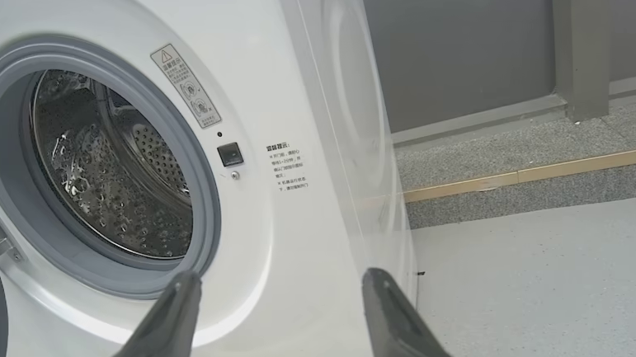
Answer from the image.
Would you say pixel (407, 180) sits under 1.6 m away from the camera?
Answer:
Yes
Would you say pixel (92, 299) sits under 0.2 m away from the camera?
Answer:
No
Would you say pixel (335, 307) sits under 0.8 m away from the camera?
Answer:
Yes
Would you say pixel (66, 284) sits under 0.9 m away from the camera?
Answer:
Yes
